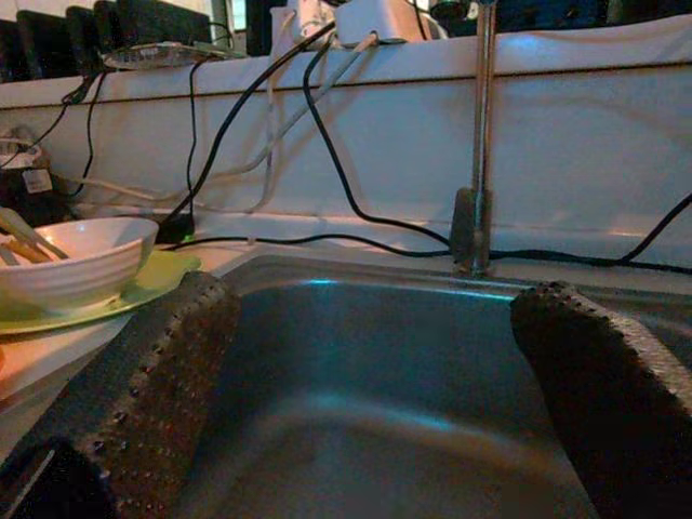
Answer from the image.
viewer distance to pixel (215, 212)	62.3 cm.
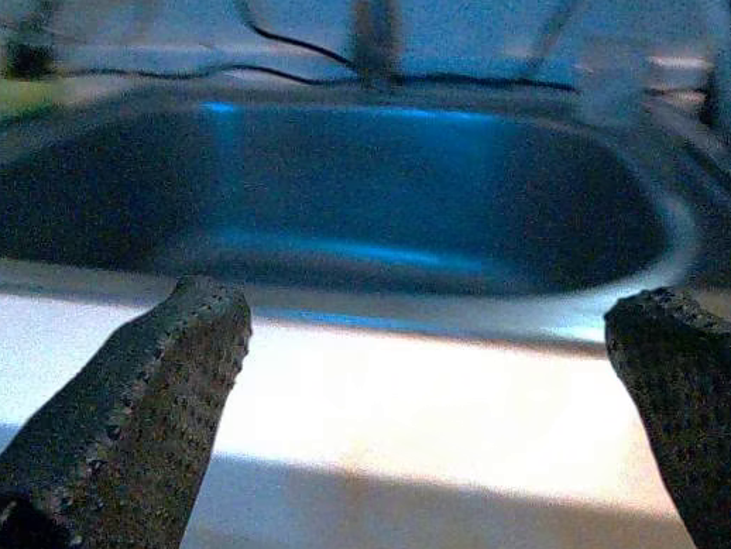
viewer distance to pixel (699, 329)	7.9 cm.
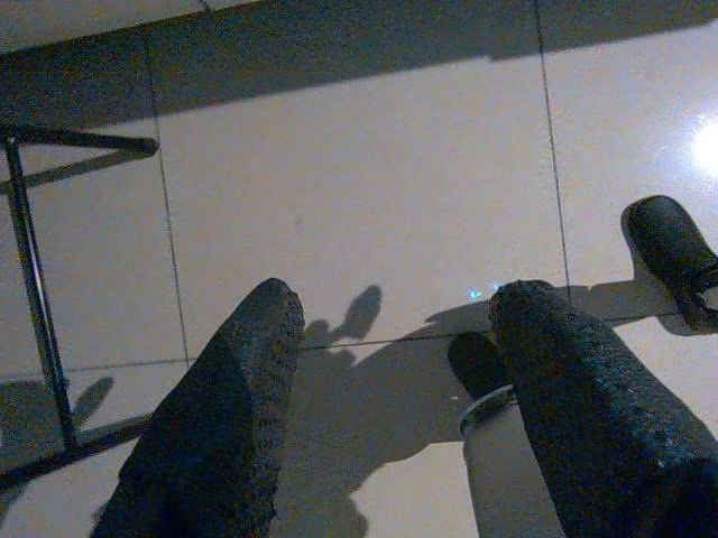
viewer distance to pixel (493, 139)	61.3 cm.
